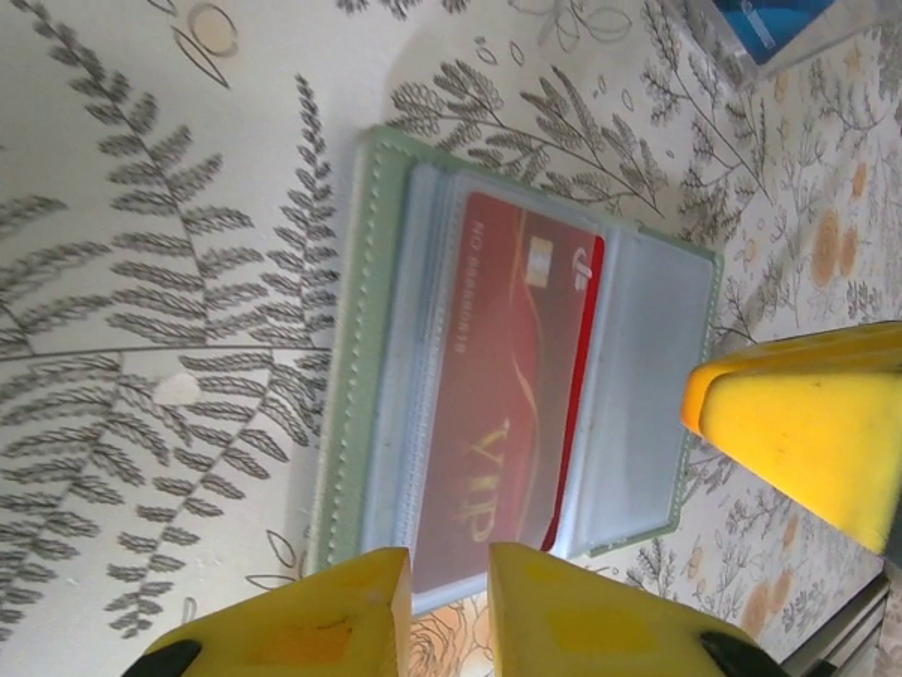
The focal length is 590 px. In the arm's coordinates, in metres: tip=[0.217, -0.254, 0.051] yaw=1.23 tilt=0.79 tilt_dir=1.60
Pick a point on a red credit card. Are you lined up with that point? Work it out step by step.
Red credit card: pixel (529, 268)
Spot straight below the gripper: (342, 513)
Gap right in the image ≈ 0.048 m
Gap up in the image ≈ 0.046 m
Image right, in the arm's axes = (cos(yaw), sin(yaw)) = (cos(1.23), sin(1.23)) = (0.334, 0.942)
Image up, in the arm's axes = (-sin(yaw), cos(yaw)) = (-0.942, 0.334)
Move = gap right × image right + gap up × image up = 0.048 × (0.334, 0.942) + 0.046 × (-0.942, 0.334) = (-0.027, 0.061) m
Goal = tip + move = (0.217, -0.254) + (-0.027, 0.061) = (0.190, -0.193) m
Length of the move = √((-0.027)² + 0.061²) = 0.067 m
Lined up (within 0.02 m)? 0.067 ≥ 0.02, so no
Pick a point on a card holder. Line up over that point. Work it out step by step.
Card holder: pixel (522, 333)
Spot straight below the gripper: (342, 513)
Gap right in the image ≈ 0.047 m
Gap up in the image ≈ 0.032 m
Image right, in the arm's axes = (cos(yaw), sin(yaw)) = (cos(1.23), sin(1.23)) = (0.334, 0.942)
Image up, in the arm's axes = (-sin(yaw), cos(yaw)) = (-0.942, 0.334)
Move = gap right × image right + gap up × image up = 0.047 × (0.334, 0.942) + 0.032 × (-0.942, 0.334) = (-0.014, 0.055) m
Goal = tip + move = (0.217, -0.254) + (-0.014, 0.055) = (0.203, -0.199) m
Length of the move = √((-0.014)² + 0.055²) = 0.057 m
Already lined up (within 0.02 m)? 0.057 ≥ 0.02, so no
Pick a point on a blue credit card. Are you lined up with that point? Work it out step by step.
Blue credit card: pixel (766, 26)
Spot straight below the gripper: (342, 513)
Gap right in the image ≈ 0.155 m
Gap up in the image ≈ 0.119 m
Image right, in the arm's axes = (cos(yaw), sin(yaw)) = (cos(1.23), sin(1.23)) = (0.334, 0.942)
Image up, in the arm's axes = (-sin(yaw), cos(yaw)) = (-0.942, 0.334)
Move = gap right × image right + gap up × image up = 0.155 × (0.334, 0.942) + 0.119 × (-0.942, 0.334) = (-0.060, 0.186) m
Goal = tip + move = (0.217, -0.254) + (-0.060, 0.186) = (0.157, -0.068) m
Length of the move = √((-0.060)² + 0.186²) = 0.195 m
Lined up (within 0.02 m)? 0.195 ≥ 0.02, so no
